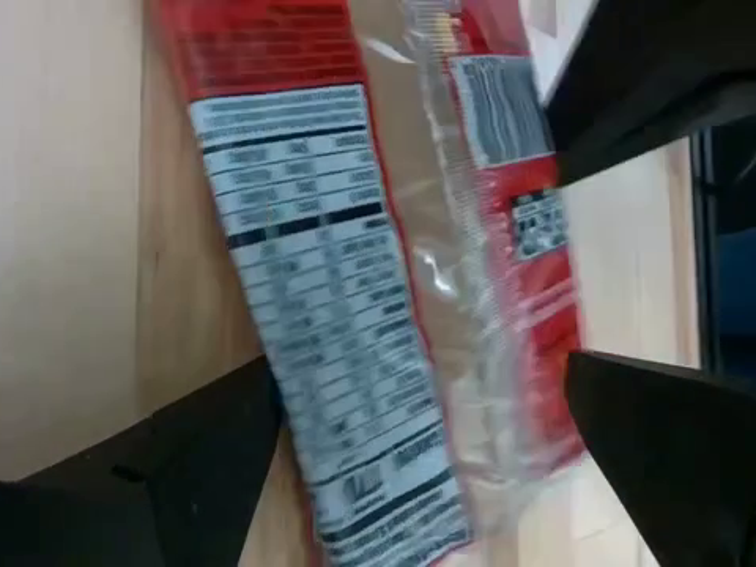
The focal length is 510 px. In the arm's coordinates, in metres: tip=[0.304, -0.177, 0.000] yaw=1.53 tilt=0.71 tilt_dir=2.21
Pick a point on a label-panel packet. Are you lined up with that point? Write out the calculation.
Label-panel packet: at (320, 300)
Going straight down, the gripper lands at: (418, 377)
Offset right in the picture ≈ -0.027 m
Offset up in the picture ≈ 0.016 m
Picture right, in the arm's axes = (cos(yaw), sin(yaw)) = (cos(1.53), sin(1.53)) = (0.041, 0.999)
Picture up, in the arm's axes = (-sin(yaw), cos(yaw)) = (-0.999, 0.041)
Move = offset right · picture right + offset up · picture up = -0.027 · (0.041, 0.999) + 0.016 · (-0.999, 0.041) = (-0.017, -0.026) m
Target = tip + move = (0.304, -0.177) + (-0.017, -0.026) = (0.287, -0.203) m
Length of the move = √((-0.017)² + (-0.026)²) = 0.031 m
Lined up (within 0.02 m)? 0.031 ≥ 0.02, so no
